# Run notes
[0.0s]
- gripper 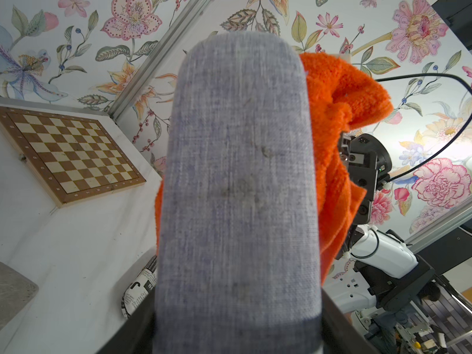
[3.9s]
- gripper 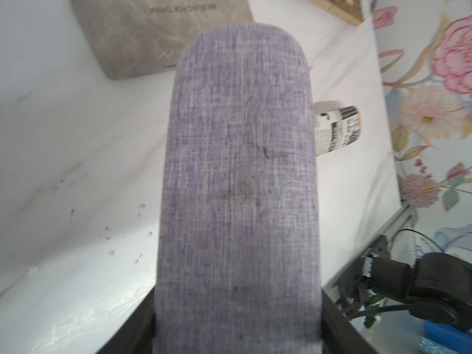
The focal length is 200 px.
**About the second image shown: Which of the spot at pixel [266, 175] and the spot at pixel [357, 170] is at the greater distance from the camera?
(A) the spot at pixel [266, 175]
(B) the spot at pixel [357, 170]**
B

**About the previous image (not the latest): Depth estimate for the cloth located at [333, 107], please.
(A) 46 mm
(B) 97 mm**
B

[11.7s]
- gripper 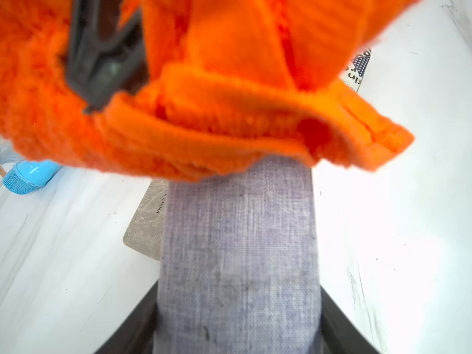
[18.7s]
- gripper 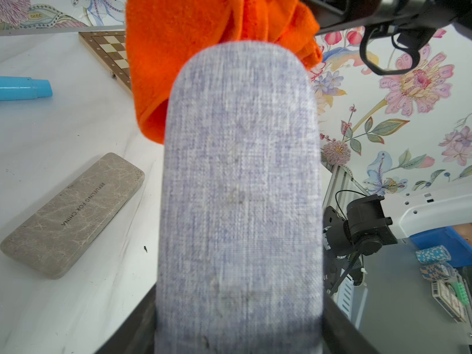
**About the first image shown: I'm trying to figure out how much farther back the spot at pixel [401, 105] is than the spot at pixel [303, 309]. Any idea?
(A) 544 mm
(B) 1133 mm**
A

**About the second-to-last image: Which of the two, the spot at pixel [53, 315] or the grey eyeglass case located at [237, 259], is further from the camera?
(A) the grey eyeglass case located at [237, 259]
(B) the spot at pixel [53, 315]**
B

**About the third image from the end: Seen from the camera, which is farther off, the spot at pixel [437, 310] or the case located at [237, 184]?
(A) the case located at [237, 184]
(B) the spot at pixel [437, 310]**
B

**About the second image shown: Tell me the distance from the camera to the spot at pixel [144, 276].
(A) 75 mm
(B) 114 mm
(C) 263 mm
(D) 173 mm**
D

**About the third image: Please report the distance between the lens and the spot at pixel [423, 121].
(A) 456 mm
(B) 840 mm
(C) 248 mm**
C

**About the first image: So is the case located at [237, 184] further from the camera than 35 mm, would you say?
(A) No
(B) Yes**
B

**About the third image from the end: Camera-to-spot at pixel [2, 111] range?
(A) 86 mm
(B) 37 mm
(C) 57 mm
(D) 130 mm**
D

